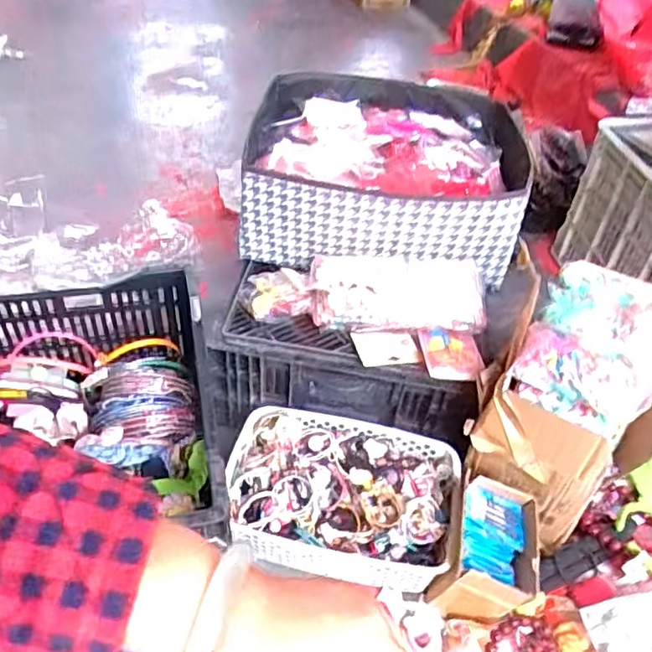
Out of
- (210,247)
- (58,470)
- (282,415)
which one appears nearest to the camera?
(58,470)

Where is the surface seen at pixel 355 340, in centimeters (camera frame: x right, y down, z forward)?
(4.1, 2.0, 82.3)

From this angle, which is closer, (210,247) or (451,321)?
(451,321)

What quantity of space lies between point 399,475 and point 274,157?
479 millimetres

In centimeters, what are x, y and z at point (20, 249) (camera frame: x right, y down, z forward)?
(-60.2, -15.1, 117.2)

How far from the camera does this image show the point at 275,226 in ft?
2.823

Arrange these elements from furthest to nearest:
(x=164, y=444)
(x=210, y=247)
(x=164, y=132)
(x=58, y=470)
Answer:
1. (x=164, y=132)
2. (x=210, y=247)
3. (x=164, y=444)
4. (x=58, y=470)

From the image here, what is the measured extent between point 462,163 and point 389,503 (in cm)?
49.2

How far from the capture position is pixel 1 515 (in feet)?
0.827

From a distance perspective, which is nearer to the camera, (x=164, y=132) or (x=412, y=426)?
(x=412, y=426)

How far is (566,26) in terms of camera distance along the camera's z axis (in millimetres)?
1722

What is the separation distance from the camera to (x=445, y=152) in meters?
0.880

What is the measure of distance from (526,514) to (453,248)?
14.39 inches

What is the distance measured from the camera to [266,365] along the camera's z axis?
2.739 ft

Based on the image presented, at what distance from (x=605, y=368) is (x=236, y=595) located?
54.0 cm

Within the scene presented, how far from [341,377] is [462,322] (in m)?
0.181

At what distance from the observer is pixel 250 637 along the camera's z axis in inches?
10.34

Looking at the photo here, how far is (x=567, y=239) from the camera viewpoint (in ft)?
4.167

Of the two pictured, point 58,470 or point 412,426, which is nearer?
point 58,470

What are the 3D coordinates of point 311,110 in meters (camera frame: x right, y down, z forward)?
(-0.023, -0.338, 0.932)

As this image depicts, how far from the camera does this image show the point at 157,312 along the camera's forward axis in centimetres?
88.5

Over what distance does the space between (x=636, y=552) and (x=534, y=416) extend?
0.265m

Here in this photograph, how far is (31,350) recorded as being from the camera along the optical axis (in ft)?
2.904
